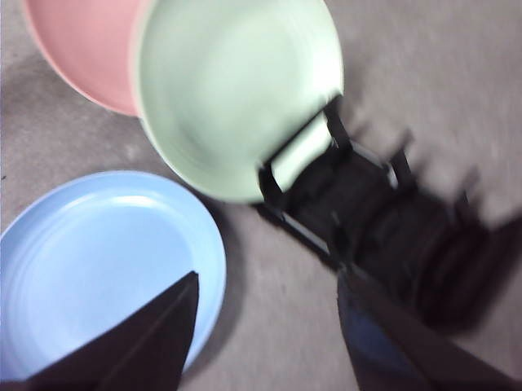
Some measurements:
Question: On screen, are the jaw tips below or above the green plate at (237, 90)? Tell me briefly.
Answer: In the picture, the jaw tips are below the green plate at (237, 90).

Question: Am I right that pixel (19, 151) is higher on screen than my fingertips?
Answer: Yes.

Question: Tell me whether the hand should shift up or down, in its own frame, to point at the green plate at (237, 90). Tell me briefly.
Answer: Move up.

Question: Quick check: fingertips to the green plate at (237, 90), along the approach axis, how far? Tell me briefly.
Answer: Around 22 centimetres forward.

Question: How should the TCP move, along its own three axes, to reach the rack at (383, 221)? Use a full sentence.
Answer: It's 10 centimetres to the right, 7 centimetres down and 19 centimetres forward.

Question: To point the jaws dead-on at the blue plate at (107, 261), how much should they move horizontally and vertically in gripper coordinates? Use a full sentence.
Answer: It's 14 centimetres to the left and 10 centimetres down in the gripper's frame.

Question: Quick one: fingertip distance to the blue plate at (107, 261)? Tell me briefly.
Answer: Estimated at 24 centimetres.

